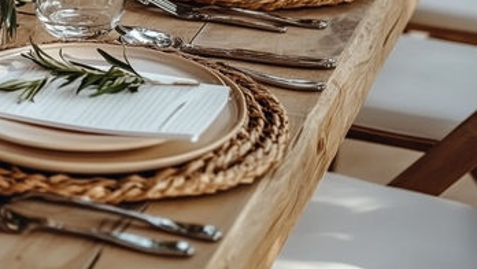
Operator: Please, the length of the silver spoon at pixel column 229, row 52? Use m.
Robot: about 0.21 metres
Operator: What's the depth to the white dinner plate at pixel column 122, row 155? Use m.
Robot: about 1.40 metres
Operator: Range to the round woven charger at pixel column 13, row 180? Use m.
Robot: about 1.37 metres
